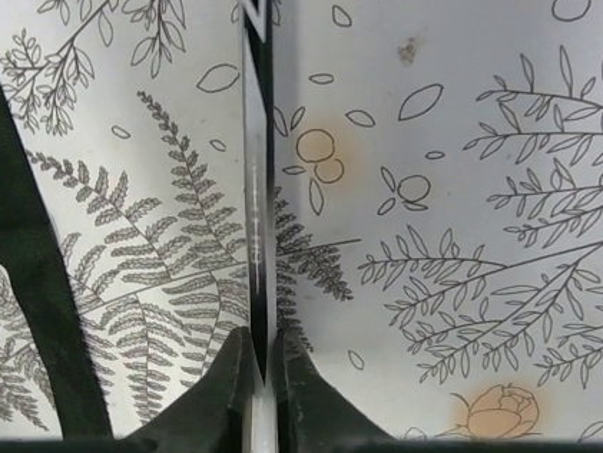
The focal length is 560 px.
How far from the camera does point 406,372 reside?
146mm

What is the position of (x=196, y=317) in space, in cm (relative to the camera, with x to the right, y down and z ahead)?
(-2.9, 2.5, 15.4)

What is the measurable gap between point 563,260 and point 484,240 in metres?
0.018

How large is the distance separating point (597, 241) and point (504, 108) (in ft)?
0.118

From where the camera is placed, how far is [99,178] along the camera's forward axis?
14.5 centimetres

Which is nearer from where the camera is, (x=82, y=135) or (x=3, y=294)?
(x=82, y=135)

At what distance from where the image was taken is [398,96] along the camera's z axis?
12.4cm

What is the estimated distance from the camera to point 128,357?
0.539ft

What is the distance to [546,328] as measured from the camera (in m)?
0.134

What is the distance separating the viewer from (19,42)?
137mm

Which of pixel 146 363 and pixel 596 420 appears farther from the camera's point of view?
pixel 146 363

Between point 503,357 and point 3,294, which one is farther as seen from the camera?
point 3,294

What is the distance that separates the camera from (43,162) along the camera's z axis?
0.484 ft

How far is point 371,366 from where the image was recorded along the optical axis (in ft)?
0.485

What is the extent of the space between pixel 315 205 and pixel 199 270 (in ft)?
0.122

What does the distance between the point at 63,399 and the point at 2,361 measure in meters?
0.024

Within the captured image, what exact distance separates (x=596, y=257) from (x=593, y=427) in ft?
0.153

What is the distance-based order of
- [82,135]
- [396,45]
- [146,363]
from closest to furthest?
[396,45], [82,135], [146,363]

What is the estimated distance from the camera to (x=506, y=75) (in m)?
0.118

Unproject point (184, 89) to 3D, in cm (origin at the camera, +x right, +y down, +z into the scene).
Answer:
(-2.8, -3.2, 13.3)

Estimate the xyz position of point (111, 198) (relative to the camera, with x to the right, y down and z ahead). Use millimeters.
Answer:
(-50, -7, 147)

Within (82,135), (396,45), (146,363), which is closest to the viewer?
(396,45)

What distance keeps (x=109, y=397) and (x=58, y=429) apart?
29 millimetres
